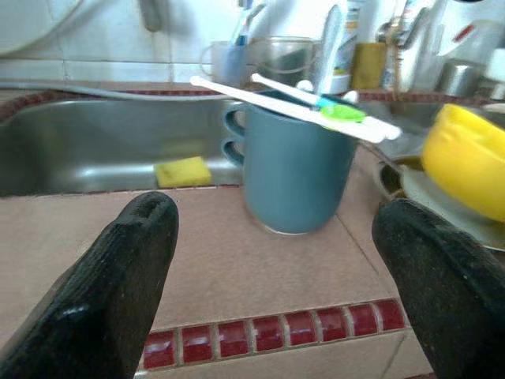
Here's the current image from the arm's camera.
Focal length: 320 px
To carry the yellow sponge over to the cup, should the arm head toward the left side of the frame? no
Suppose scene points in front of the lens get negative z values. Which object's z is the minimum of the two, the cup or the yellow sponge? the yellow sponge
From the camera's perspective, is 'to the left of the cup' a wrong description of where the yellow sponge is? no
